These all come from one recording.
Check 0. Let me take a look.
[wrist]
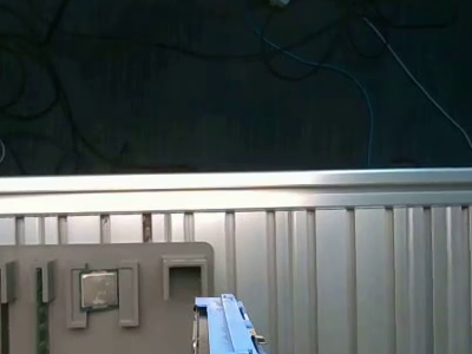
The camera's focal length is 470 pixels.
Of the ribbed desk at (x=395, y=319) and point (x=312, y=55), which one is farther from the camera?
point (x=312, y=55)
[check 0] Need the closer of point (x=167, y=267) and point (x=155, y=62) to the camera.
point (x=167, y=267)
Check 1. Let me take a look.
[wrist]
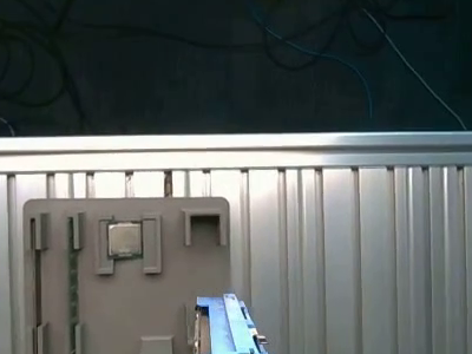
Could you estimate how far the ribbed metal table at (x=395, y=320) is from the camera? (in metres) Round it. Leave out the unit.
0.5
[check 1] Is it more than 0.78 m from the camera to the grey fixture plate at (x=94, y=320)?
No.
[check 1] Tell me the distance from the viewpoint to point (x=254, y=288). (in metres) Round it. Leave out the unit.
0.5
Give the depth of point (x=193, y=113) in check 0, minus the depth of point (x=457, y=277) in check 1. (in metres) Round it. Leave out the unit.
0.8
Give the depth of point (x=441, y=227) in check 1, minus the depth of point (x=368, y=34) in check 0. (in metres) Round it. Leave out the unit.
-0.8
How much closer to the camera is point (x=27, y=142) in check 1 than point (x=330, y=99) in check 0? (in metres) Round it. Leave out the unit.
0.9
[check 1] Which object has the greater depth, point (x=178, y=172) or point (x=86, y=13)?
point (x=86, y=13)
